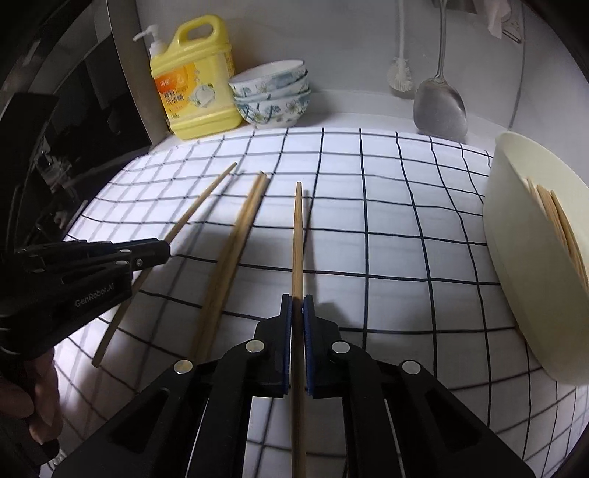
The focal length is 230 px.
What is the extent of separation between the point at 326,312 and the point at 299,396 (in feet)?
0.184

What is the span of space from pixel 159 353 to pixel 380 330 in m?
0.147

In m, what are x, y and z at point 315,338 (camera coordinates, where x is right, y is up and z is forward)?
(0.008, -0.036, 0.087)

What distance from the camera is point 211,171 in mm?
251

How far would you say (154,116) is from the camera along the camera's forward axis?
34.0 cm

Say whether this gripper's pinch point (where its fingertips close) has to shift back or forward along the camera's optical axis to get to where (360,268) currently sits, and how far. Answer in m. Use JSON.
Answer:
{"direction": "forward", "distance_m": 0.023}

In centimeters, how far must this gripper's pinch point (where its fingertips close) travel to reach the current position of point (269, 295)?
2.7

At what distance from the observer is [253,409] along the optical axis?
0.103 metres

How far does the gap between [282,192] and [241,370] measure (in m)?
0.173

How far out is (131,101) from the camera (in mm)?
272

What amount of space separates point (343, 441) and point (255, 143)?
1.020ft

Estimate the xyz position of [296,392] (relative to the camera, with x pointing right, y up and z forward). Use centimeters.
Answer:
(0.0, -6.9, 9.4)

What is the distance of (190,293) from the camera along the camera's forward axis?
0.499 ft

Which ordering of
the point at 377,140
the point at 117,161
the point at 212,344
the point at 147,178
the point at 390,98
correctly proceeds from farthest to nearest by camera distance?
the point at 117,161 → the point at 390,98 → the point at 147,178 → the point at 377,140 → the point at 212,344

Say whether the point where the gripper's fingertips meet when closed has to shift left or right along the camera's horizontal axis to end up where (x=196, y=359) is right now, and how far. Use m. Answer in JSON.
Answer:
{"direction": "left", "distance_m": 0.064}

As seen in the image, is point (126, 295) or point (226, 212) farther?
point (226, 212)

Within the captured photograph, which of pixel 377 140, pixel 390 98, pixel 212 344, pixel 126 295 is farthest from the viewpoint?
pixel 390 98

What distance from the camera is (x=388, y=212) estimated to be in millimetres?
181

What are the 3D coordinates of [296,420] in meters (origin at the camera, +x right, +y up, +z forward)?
(0.000, -0.082, 0.087)

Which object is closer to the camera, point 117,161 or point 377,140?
point 377,140

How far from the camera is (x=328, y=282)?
149 millimetres

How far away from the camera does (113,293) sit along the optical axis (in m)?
0.076

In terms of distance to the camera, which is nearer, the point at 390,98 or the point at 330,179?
the point at 330,179

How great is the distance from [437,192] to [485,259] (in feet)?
0.283

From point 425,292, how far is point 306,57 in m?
0.387

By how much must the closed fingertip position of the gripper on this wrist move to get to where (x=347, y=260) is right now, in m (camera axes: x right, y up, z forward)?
(0.036, 0.030, 0.028)

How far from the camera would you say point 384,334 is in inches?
4.82
